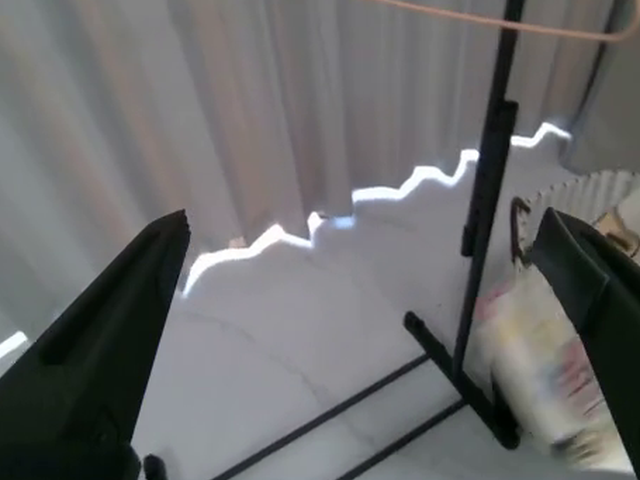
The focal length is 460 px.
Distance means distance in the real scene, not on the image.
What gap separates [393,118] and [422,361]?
70.8 cm

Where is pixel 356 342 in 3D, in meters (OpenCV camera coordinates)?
(0.099, 0.276, 1.220)

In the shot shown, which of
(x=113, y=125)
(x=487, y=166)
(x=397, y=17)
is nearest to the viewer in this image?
(x=487, y=166)

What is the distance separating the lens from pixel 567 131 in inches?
65.68

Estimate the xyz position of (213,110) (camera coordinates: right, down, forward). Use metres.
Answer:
(-0.248, -0.301, 1.058)

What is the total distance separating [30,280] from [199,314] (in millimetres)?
425

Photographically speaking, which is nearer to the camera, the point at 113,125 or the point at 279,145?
the point at 113,125

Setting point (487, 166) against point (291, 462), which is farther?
point (291, 462)

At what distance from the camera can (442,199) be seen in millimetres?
1576

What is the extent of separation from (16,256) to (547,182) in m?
1.649

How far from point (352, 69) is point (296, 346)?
2.450 ft

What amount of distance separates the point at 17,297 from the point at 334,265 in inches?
32.96

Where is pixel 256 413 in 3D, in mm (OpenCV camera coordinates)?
(-152, 420, 1102)

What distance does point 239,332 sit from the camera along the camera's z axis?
1.256m

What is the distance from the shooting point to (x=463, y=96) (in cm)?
142.3

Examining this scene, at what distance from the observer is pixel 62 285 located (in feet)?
3.831

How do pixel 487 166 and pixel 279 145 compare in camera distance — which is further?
pixel 279 145

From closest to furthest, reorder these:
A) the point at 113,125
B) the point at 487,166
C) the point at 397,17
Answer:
1. the point at 487,166
2. the point at 113,125
3. the point at 397,17

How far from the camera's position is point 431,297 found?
1.303 m

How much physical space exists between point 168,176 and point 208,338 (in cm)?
45.0

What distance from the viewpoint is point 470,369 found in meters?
1.130

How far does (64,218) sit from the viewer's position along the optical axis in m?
1.051

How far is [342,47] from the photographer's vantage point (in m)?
1.118
